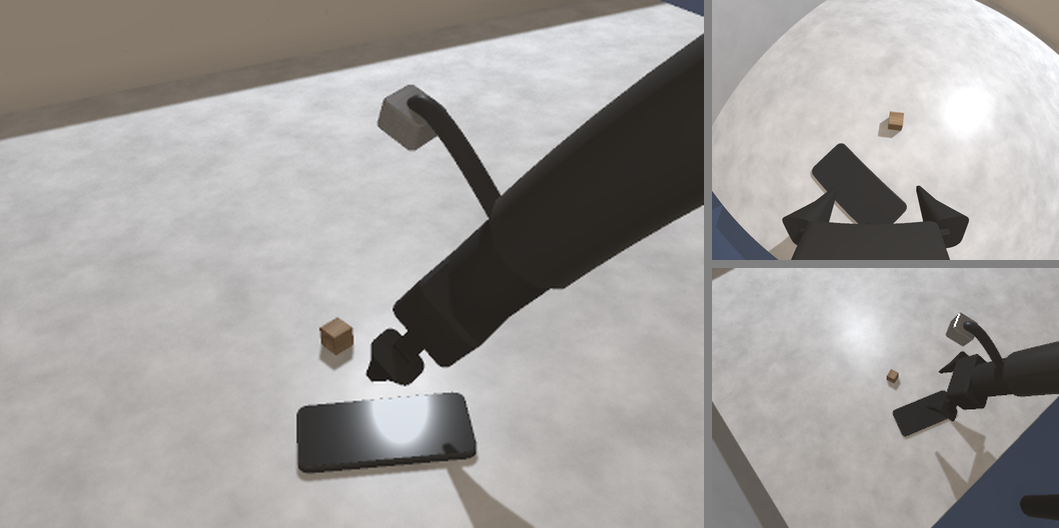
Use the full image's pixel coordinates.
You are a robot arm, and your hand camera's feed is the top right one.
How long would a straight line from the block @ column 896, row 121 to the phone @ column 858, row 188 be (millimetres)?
118mm

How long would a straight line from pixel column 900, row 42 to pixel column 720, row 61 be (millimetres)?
504mm

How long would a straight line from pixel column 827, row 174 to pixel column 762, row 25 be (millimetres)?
518mm

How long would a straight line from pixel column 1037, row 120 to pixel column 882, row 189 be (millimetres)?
402mm

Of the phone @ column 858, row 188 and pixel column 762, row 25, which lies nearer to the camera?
the phone @ column 858, row 188

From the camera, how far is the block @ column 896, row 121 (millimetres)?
271mm

